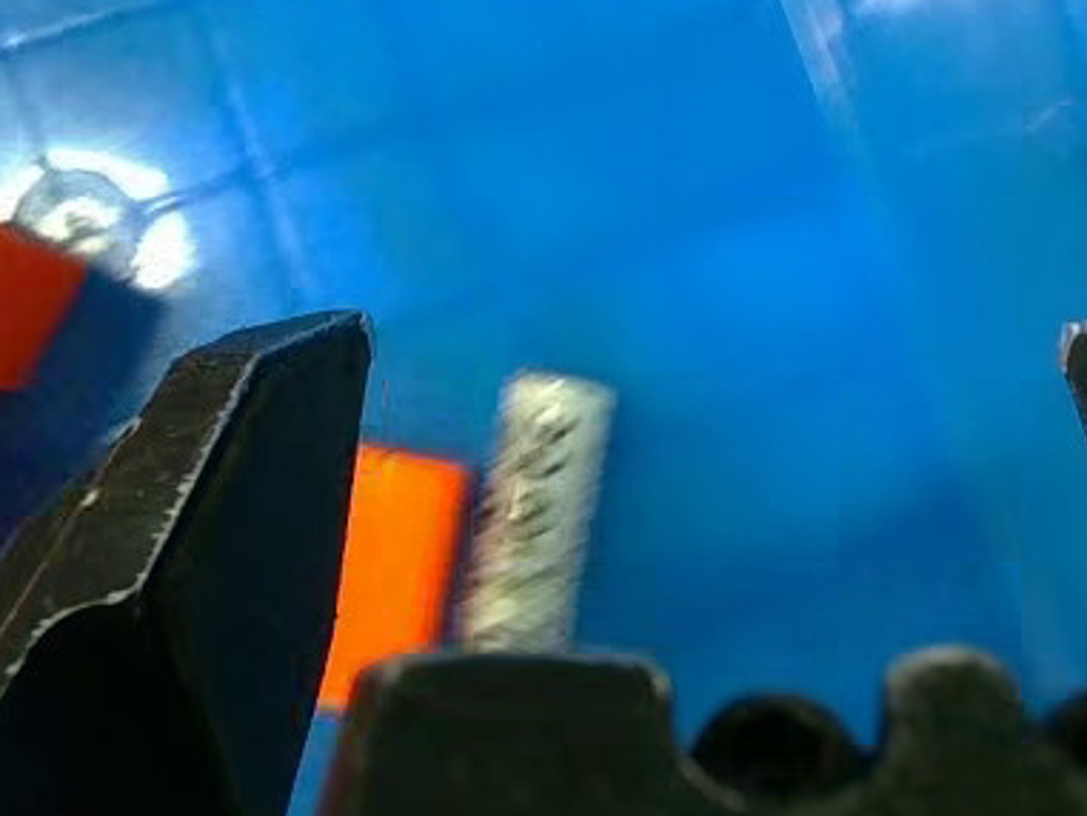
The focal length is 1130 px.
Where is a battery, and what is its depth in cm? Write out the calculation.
Position in the image: (537, 506)
Edges: (477, 506), (589, 527)
Size in the image = √((589 - 477)² + (527 - 506)²) = 114 px
True size ≈ 1.4 cm
Depth = focal length · true size / size in the image = 1130 · 1.4 / 114 = 13.9 cm
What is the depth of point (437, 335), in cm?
14.3
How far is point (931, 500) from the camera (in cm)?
14.8
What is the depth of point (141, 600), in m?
0.059
